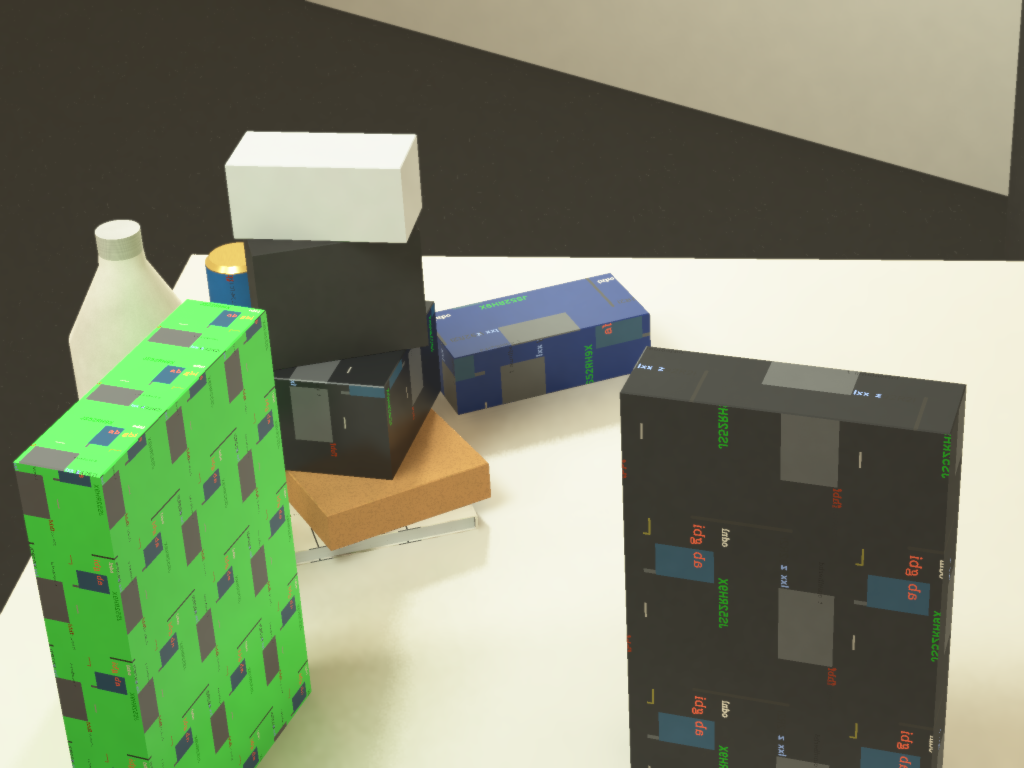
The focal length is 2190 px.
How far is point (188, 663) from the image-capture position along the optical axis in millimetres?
1344

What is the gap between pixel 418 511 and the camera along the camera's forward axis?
167.6 centimetres

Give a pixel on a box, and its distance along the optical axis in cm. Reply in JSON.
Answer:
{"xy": [539, 342], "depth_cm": 183.7}

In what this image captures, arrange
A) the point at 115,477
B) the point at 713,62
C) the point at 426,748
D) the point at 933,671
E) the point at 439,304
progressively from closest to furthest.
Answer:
1. the point at 115,477
2. the point at 933,671
3. the point at 426,748
4. the point at 439,304
5. the point at 713,62

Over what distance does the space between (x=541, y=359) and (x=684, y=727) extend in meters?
0.512

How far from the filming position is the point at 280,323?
1643 millimetres

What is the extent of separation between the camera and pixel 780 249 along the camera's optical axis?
3.824m

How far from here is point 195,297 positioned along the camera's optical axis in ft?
6.733

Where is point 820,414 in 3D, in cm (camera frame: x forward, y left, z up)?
(125.8, -17.7, -1.8)

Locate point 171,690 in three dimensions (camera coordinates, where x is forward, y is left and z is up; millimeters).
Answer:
(1328, 207, -186)

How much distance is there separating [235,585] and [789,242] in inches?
101.26

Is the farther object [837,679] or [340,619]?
[340,619]

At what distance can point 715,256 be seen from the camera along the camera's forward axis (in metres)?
3.813

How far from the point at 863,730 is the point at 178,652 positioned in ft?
1.392

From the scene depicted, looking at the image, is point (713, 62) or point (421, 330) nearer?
point (421, 330)

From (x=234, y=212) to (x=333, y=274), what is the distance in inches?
3.40

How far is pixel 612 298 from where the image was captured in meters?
1.891

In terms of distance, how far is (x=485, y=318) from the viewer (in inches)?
73.68
